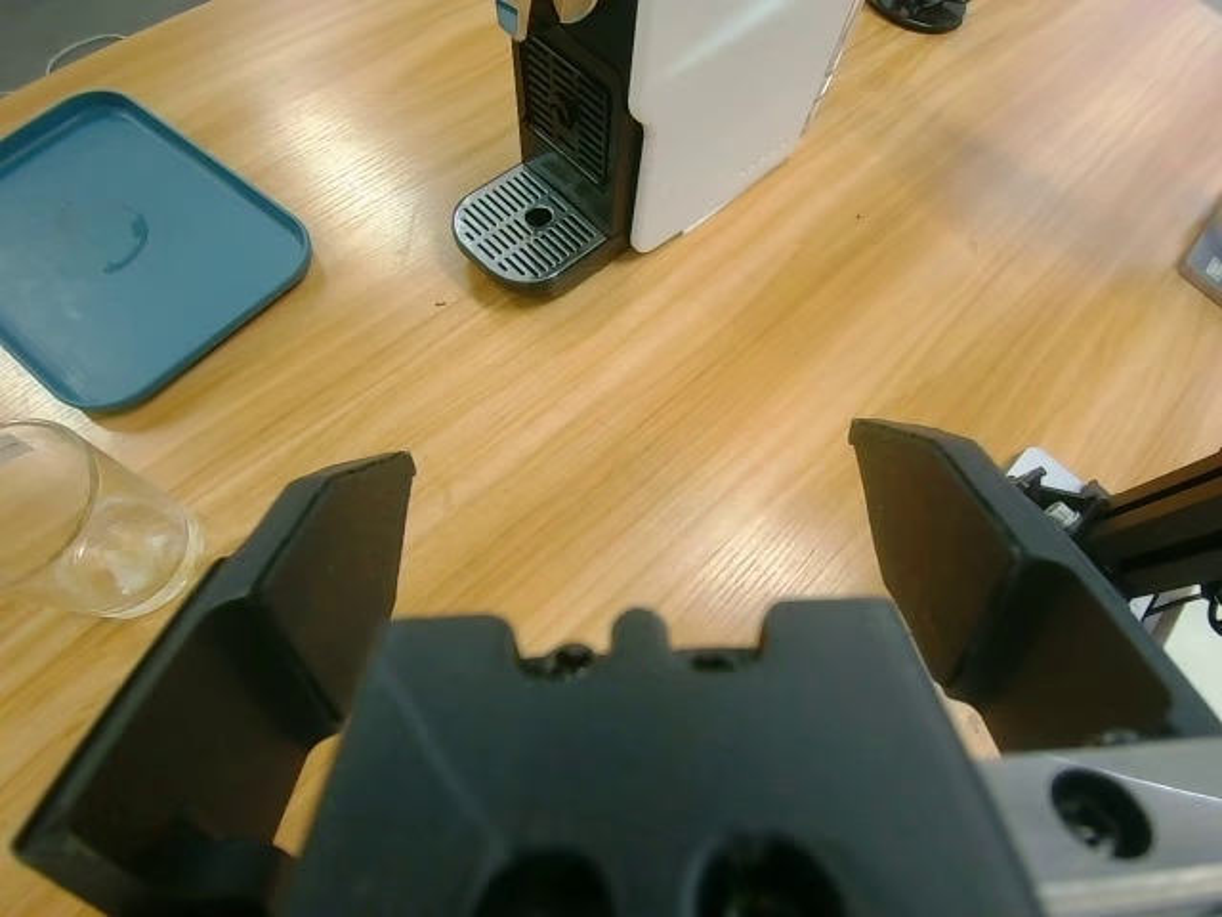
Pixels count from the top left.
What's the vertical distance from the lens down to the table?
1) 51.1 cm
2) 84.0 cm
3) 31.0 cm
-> 3
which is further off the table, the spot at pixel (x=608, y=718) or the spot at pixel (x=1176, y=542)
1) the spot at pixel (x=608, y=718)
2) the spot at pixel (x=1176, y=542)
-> 1
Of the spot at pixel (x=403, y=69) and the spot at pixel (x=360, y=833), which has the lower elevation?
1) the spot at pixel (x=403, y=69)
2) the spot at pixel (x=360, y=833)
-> 1
